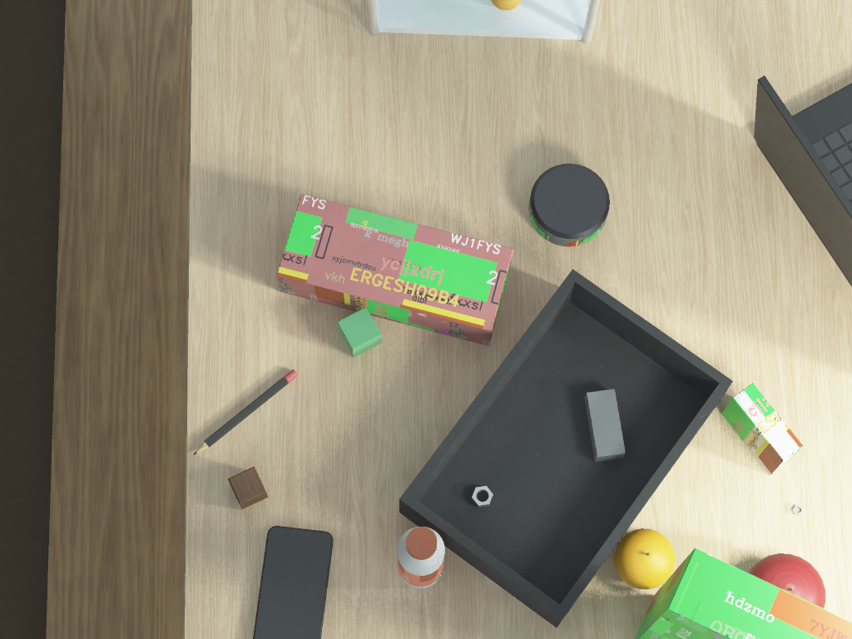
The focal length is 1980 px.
the cube @ column 248, row 487 range from camera (m) = 2.02
camera depth of the box @ column 761, row 429 (m) = 2.00
estimated depth of the block @ column 605, row 425 (m) = 2.05
the bottle @ column 420, row 557 distance from lens (m) = 1.89
range to the point at column 547, row 388 (m) = 2.08
3D distance between the cube @ column 248, row 487 and the block @ column 605, row 425 (m) = 0.37
sensor-to-point at column 471, row 163 distance (m) = 2.15
